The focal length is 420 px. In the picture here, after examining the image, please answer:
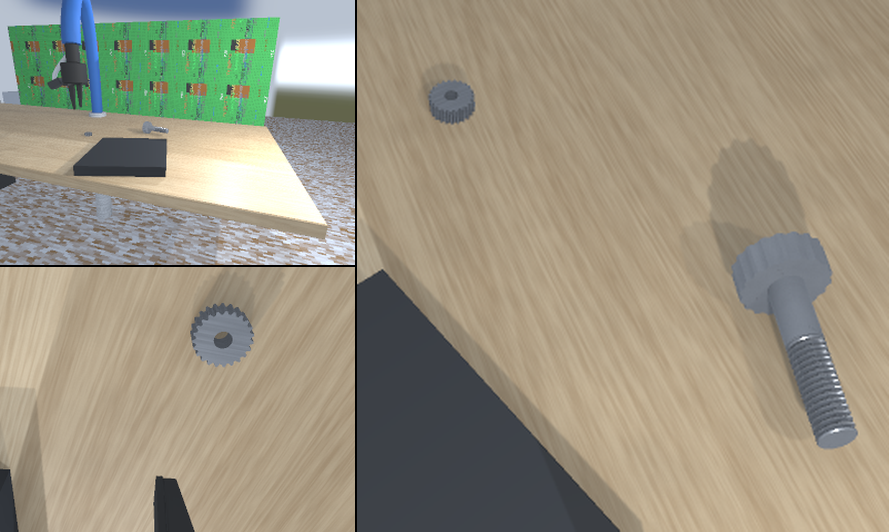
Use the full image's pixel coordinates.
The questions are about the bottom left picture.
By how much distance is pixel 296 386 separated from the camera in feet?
0.681

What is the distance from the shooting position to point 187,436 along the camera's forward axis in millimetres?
220

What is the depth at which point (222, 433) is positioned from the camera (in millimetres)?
221

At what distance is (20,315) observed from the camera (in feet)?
0.592

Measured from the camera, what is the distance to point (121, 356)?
194 millimetres

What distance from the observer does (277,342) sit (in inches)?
7.65

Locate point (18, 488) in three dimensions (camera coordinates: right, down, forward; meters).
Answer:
(-0.091, 0.051, 0.235)

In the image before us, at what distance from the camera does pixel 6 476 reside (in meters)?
0.221

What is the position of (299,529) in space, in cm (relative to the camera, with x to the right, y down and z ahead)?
(7.0, 7.5, 26.0)

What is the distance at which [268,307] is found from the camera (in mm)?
185

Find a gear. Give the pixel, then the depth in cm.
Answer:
(226, 344), 18.5 cm
